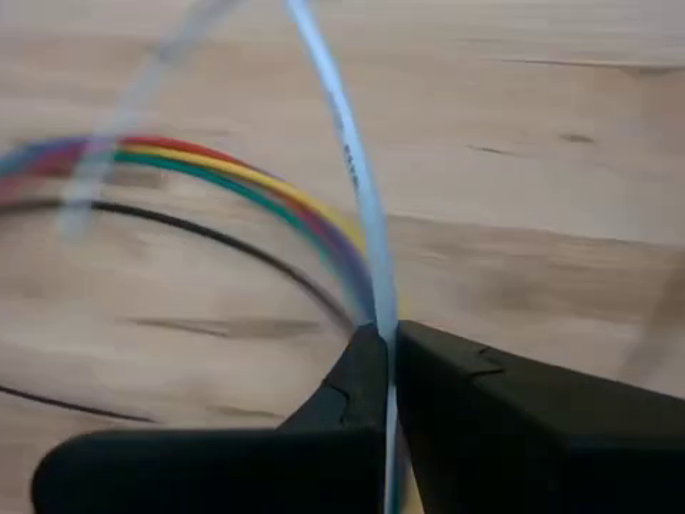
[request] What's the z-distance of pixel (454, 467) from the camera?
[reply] 6.9 centimetres
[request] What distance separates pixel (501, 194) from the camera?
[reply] 22.5 centimetres
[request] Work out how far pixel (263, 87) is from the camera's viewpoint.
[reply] 25.1 centimetres
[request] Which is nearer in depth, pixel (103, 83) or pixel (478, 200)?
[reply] pixel (478, 200)
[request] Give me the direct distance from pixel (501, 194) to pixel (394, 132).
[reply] 6.3 centimetres
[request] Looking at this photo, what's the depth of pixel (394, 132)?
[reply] 23.8 centimetres
